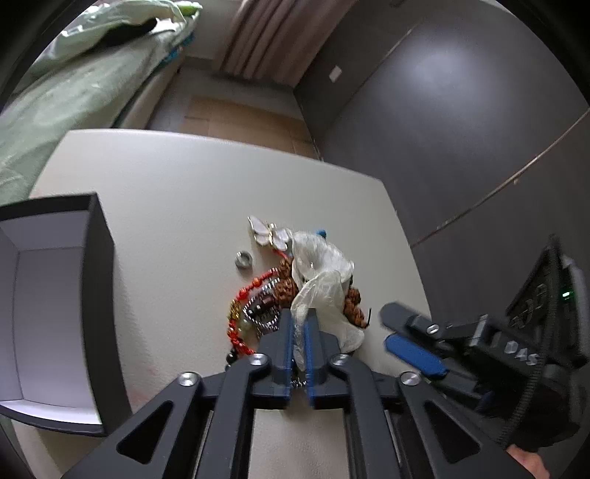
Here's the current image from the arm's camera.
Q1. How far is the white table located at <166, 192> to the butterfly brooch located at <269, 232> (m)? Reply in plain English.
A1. Going straight from the white table located at <166, 192> to the butterfly brooch located at <269, 232> covers 0.094 m.

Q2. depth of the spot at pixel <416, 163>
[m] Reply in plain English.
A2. The depth at the spot at pixel <416, 163> is 0.598 m.

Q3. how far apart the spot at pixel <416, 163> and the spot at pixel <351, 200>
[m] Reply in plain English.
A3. As the crow flies, the spot at pixel <416, 163> to the spot at pixel <351, 200> is 0.505 m.

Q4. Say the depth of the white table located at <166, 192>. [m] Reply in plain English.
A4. From the lens, the white table located at <166, 192> is about 0.158 m away.

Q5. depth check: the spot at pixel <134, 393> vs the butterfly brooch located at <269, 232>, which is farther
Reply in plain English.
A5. Of the spot at pixel <134, 393> and the butterfly brooch located at <269, 232>, the one farther from the camera is the butterfly brooch located at <269, 232>.

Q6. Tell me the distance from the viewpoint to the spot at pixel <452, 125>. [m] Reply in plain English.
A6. From the lens, the spot at pixel <452, 125> is about 0.464 m away.

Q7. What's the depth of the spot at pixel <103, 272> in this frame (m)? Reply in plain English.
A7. The range from the camera to the spot at pixel <103, 272> is 0.091 m.

